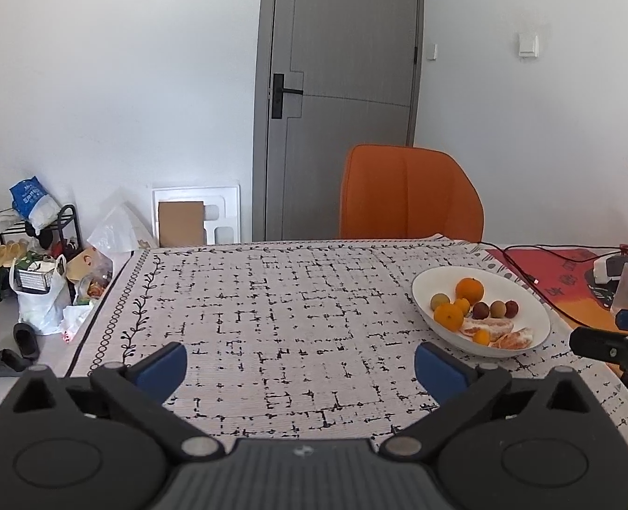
How far is the rack near <70, 219> from me, looking through this camera in feet? Answer in JSON.
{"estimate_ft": 5.0}
As seen in the photo, which lies farther from the camera: pixel <89, 65> or pixel <386, 385>? Answer in JSON.
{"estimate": "pixel <89, 65>"}
Nearer to camera: pixel <180, 172>, or pixel <484, 354>? Answer in JSON.
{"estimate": "pixel <484, 354>"}
i need the depth for pixel <312, 420>
(Unit: feet) Answer in JSON.
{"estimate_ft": 0.9}
Find the distance between pixel <15, 304> and the camera. (Unit: feet) Answer in JSON.
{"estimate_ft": 4.7}
